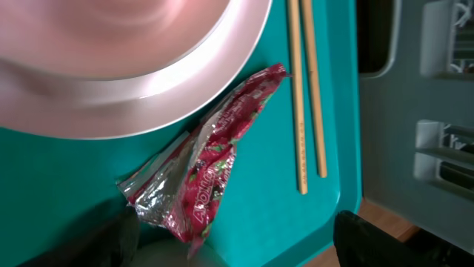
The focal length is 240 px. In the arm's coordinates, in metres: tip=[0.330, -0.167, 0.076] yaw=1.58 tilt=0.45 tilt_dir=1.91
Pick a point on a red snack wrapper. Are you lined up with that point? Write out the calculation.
Red snack wrapper: at (173, 190)
Where the gripper would land: (195, 161)
Offset right in the image ≈ -0.015 m
Offset up in the image ≈ -0.011 m
Image right, in the arm's axes = (cos(yaw), sin(yaw)) = (cos(1.58), sin(1.58)) = (-0.009, 1.000)
Image up, in the arm's axes = (-sin(yaw), cos(yaw)) = (-1.000, -0.009)
Move = offset right × image right + offset up × image up = -0.015 × (-0.009, 1.000) + (-0.011) × (-1.000, -0.009) = (0.011, -0.015) m
New position = tip + move = (0.330, -0.167) + (0.011, -0.015) = (0.341, -0.182) m
Length of the move = √(0.011² + (-0.015)²) = 0.019 m
Lined up (within 0.02 m)? 0.019 < 0.02, so yes
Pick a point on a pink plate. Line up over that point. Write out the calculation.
Pink plate: at (53, 106)
Where the gripper would land: (195, 161)
Offset right in the image ≈ -0.067 m
Offset up in the image ≈ 0.038 m
Image right, in the arm's axes = (cos(yaw), sin(yaw)) = (cos(1.58), sin(1.58)) = (-0.009, 1.000)
Image up, in the arm's axes = (-sin(yaw), cos(yaw)) = (-1.000, -0.009)
Move = offset right × image right + offset up × image up = -0.067 × (-0.009, 1.000) + 0.038 × (-1.000, -0.009) = (-0.037, -0.067) m
New position = tip + move = (0.330, -0.167) + (-0.037, -0.067) = (0.293, -0.234) m
Length of the move = √((-0.037)² + (-0.067)²) = 0.077 m
Lined up already (within 0.02 m)? 0.077 ≥ 0.02, so no
